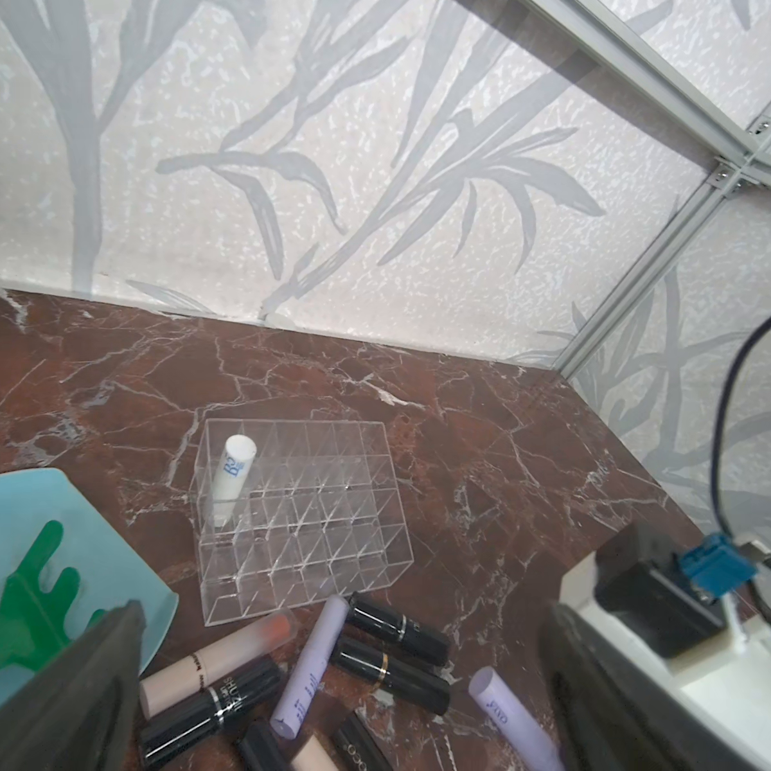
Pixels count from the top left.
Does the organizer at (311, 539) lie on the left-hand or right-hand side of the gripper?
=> left
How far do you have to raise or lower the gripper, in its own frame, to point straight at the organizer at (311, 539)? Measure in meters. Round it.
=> 0.16 m down
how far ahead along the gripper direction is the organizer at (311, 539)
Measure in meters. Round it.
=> 0.18 m
